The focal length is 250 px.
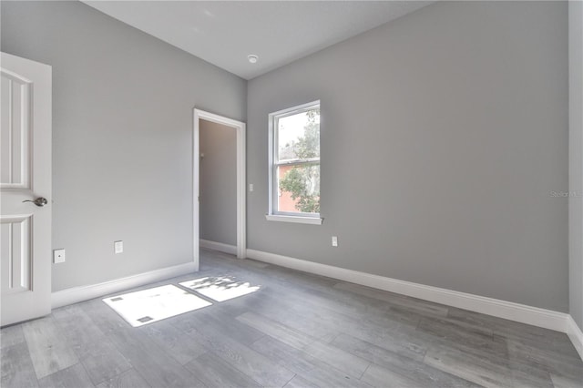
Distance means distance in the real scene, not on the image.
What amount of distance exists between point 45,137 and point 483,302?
3948 mm

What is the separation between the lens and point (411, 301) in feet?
7.89

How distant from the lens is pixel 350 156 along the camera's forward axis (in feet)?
9.68

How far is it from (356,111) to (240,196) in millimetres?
2132

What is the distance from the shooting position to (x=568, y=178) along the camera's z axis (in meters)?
1.86

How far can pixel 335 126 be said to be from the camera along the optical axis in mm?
3059

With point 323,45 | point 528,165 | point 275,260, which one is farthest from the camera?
point 275,260

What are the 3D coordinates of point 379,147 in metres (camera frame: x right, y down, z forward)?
(0.95, -0.50, 2.73)

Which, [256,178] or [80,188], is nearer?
[80,188]

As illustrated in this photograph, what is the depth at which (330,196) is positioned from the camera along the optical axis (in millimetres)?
3115

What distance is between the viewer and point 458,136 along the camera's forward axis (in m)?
2.28

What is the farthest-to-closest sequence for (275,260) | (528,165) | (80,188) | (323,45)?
(275,260)
(323,45)
(80,188)
(528,165)

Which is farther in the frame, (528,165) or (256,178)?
(256,178)

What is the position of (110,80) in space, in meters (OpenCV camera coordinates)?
(-1.85, -1.16, 2.60)

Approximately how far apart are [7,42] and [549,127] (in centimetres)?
432

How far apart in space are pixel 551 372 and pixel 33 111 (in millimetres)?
4016

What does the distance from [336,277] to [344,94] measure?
7.14 ft

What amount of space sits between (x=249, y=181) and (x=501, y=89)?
3.13 m

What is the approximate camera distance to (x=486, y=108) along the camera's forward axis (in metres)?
2.15

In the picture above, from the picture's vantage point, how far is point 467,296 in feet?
7.37

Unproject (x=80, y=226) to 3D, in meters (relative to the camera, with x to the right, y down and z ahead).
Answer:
(-2.00, 0.31, 2.41)

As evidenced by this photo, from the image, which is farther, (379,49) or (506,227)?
(379,49)

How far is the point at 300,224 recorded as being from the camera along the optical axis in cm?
342
